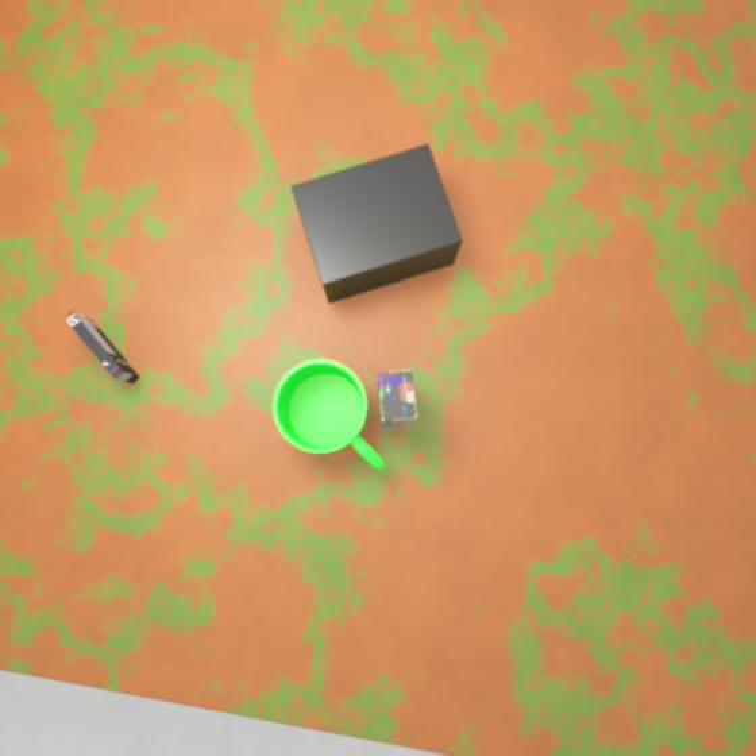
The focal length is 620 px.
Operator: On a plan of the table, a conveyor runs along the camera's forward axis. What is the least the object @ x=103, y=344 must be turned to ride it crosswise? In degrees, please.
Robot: 49 deg.
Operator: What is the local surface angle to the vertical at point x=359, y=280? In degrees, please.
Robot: 1 deg.
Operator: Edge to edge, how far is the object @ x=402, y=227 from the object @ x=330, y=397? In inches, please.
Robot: 2.6 inches.
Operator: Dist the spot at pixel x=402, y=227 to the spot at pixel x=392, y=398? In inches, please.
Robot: 6.1 inches.
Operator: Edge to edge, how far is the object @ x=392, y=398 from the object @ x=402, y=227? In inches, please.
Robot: 3.6 inches.
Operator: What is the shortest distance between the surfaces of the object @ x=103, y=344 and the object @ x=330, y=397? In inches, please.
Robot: 5.6 inches.
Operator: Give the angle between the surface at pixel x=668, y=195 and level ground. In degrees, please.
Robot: 0 deg.
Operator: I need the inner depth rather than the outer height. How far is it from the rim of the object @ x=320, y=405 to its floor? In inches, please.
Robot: 2.4 inches.
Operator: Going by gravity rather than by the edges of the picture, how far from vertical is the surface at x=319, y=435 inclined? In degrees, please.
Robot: 90 deg.
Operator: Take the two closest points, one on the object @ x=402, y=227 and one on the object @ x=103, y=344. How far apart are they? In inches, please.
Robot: 7.7 inches.
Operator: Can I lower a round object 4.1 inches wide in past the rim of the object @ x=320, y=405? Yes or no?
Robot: No.
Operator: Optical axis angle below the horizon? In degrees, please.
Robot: 83 deg.
